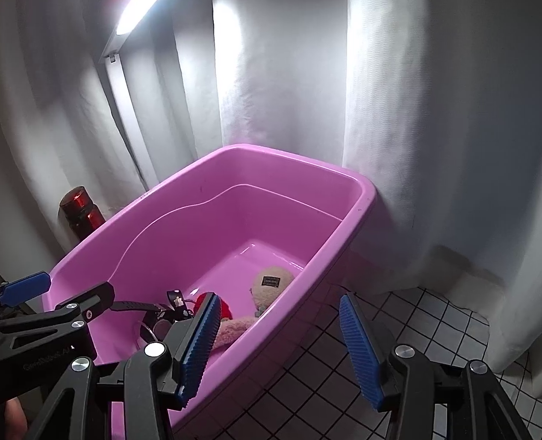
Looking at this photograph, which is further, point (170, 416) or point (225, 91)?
point (225, 91)

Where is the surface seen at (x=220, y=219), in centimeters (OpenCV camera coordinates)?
(-8.3, -0.2, 42.4)

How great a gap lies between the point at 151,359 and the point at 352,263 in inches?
13.14

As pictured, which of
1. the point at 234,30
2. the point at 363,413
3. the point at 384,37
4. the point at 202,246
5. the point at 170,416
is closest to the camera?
the point at 170,416

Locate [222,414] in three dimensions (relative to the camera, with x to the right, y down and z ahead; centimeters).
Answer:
(-5.1, 19.7, 21.0)

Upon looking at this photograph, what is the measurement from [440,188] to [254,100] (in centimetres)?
26.0

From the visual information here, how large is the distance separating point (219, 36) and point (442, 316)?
51.8cm

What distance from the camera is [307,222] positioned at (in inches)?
14.62

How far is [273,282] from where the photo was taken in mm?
362

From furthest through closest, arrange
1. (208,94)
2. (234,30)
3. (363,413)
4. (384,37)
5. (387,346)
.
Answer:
(208,94) > (234,30) > (363,413) > (384,37) > (387,346)

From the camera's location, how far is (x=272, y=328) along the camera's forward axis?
16.1 cm

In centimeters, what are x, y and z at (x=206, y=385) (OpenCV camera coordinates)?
(-4.1, 10.0, 13.4)

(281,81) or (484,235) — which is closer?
(484,235)

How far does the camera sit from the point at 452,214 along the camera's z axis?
0.28 m

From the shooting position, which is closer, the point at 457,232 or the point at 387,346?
the point at 387,346

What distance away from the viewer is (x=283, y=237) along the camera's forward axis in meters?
0.42

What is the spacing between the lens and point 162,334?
32.6cm

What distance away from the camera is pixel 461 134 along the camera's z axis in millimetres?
203

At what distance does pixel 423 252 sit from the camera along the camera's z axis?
30.7 centimetres

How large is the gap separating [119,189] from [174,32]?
34.2 cm

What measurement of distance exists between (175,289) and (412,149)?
37.9cm

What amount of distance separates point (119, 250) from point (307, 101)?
335mm

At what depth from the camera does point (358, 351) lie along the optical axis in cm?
8.5
